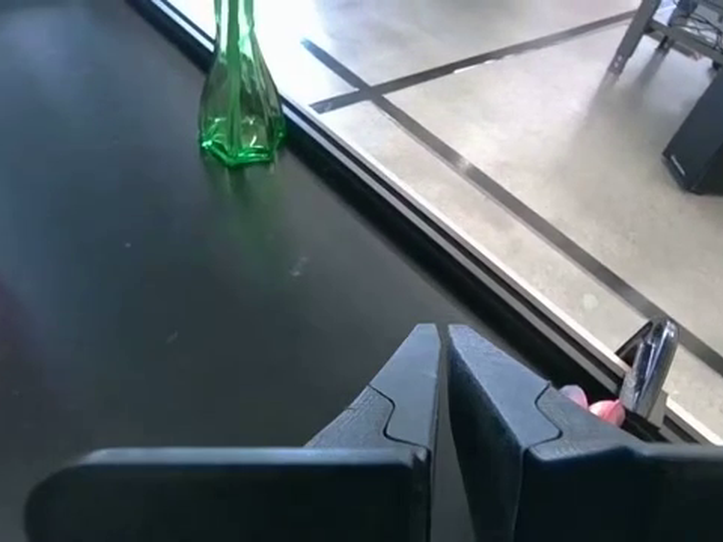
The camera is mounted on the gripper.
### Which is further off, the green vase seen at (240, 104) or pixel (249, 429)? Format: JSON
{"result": "green vase seen at (240, 104)"}

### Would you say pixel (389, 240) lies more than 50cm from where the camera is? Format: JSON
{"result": false}

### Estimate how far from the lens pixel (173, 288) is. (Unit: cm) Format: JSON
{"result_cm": 29.5}

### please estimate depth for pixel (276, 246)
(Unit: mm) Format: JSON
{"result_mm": 325}

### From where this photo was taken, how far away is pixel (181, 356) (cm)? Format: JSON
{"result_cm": 26.8}

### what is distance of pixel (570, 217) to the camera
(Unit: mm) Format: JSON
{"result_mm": 1664}

